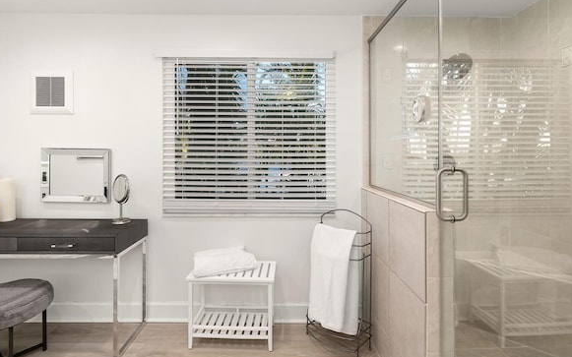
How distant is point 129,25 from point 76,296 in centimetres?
218

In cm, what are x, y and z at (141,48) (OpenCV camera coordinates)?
(-114, -102, 280)

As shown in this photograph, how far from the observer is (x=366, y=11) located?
8.80 ft

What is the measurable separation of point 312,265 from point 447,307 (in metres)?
1.00

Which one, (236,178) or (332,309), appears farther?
(236,178)

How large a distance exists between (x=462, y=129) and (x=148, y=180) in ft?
7.51

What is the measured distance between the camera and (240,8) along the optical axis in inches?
105

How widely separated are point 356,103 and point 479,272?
171 centimetres

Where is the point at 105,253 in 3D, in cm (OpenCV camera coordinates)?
(-114, 47, 227)

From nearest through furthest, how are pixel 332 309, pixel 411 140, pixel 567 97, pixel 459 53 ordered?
pixel 567 97 < pixel 459 53 < pixel 411 140 < pixel 332 309

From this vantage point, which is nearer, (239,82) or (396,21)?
(396,21)

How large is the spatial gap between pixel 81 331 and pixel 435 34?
306 centimetres

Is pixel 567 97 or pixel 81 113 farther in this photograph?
pixel 81 113

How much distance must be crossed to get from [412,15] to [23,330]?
3.46 meters

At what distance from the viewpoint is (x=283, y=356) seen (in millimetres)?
2346

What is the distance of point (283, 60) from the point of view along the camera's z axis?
9.11ft

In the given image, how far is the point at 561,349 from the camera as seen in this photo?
1.01 meters

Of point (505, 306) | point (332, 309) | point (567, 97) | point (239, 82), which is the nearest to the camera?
point (567, 97)

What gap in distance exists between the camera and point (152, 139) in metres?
2.82

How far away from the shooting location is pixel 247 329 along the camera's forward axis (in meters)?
2.48

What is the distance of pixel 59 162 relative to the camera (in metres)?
2.81

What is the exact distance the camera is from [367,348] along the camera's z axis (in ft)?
8.04

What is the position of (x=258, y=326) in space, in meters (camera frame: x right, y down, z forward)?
(-0.20, 1.06, 2.55)
